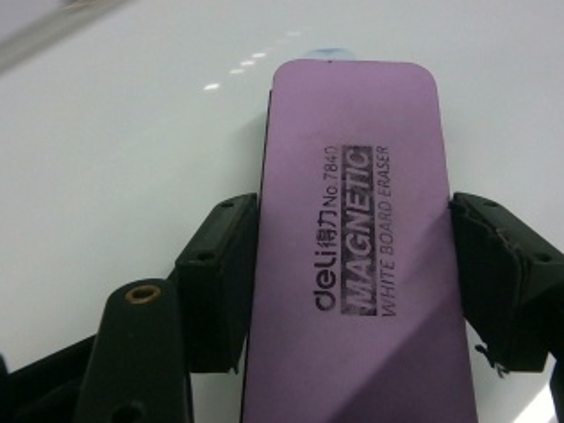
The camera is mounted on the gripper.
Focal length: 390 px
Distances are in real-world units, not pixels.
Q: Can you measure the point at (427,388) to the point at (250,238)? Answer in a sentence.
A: A straight line from the point at (427,388) to the point at (250,238) would be 1.8 inches long.
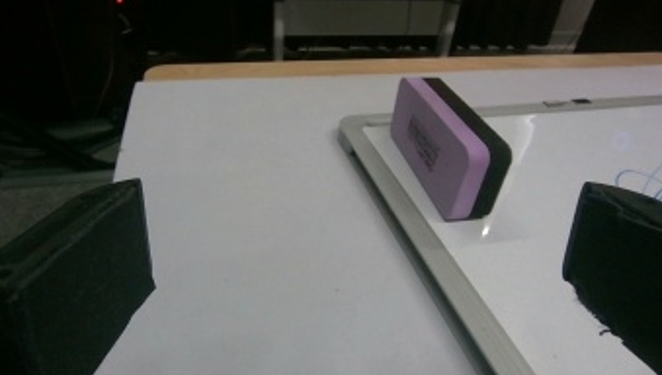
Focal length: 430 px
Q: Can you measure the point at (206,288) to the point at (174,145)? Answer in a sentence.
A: A straight line from the point at (206,288) to the point at (174,145) would be 5.7 inches long.
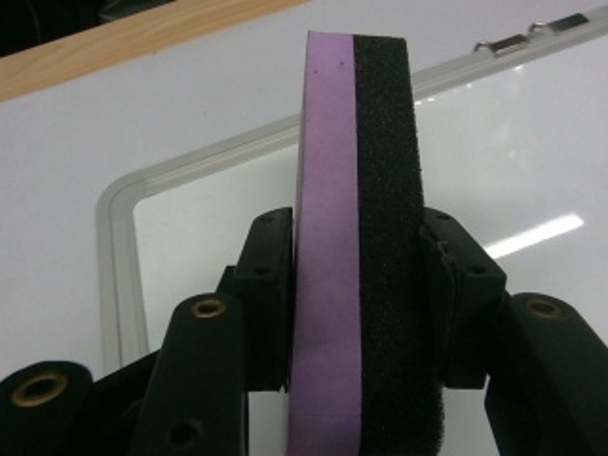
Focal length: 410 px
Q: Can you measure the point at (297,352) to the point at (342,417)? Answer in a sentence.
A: A straight line from the point at (297,352) to the point at (342,417) would be 0.5 inches long.
